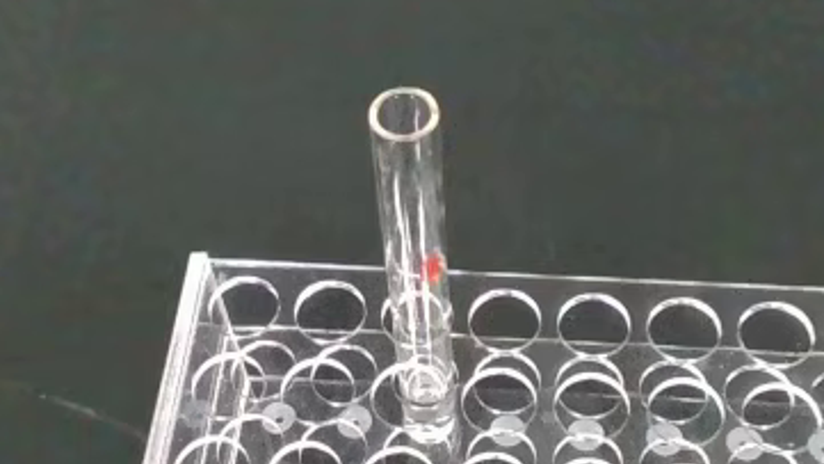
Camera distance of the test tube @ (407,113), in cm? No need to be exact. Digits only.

32

